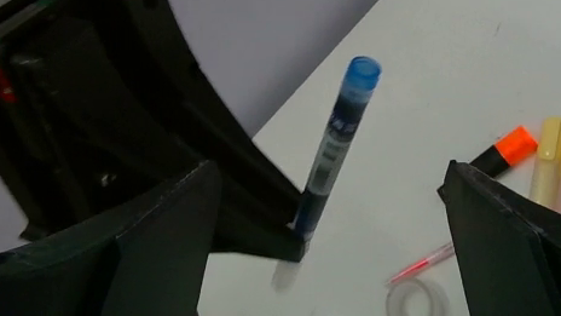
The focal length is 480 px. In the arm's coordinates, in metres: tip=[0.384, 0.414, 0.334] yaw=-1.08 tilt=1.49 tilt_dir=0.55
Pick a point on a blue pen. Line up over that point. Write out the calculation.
Blue pen: at (362, 76)
Where the gripper would land: (330, 172)
Offset right in the image: about 0.025 m
Offset up in the image: about 0.013 m
Image right, in the arm's axes = (cos(yaw), sin(yaw)) = (cos(-1.08), sin(-1.08)) = (0.471, -0.882)
Image up, in the arm's axes = (-sin(yaw), cos(yaw)) = (0.882, 0.471)
Move = offset right * image right + offset up * image up = 0.025 * (0.471, -0.882) + 0.013 * (0.882, 0.471) = (0.023, -0.016) m
New position = tip + move = (0.384, 0.414) + (0.023, -0.016) = (0.407, 0.398) m
Length of the move = sqrt(0.023^2 + (-0.016)^2) = 0.028 m
Already lined up (within 0.02 m)? 0.028 >= 0.02, so no
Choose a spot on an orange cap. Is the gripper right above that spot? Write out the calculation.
Orange cap: at (518, 144)
Where the gripper would land: (330, 172)
Offset right in the image: about 0.001 m
Offset up in the image: about 0.161 m
Image right, in the arm's axes = (cos(yaw), sin(yaw)) = (cos(-1.08), sin(-1.08)) = (0.471, -0.882)
Image up, in the arm's axes = (-sin(yaw), cos(yaw)) = (0.882, 0.471)
Move = offset right * image right + offset up * image up = 0.001 * (0.471, -0.882) + 0.161 * (0.882, 0.471) = (0.142, 0.075) m
New position = tip + move = (0.384, 0.414) + (0.142, 0.075) = (0.526, 0.489) m
Length of the move = sqrt(0.142^2 + 0.075^2) = 0.161 m
Lined up (within 0.02 m)? 0.161 >= 0.02, so no
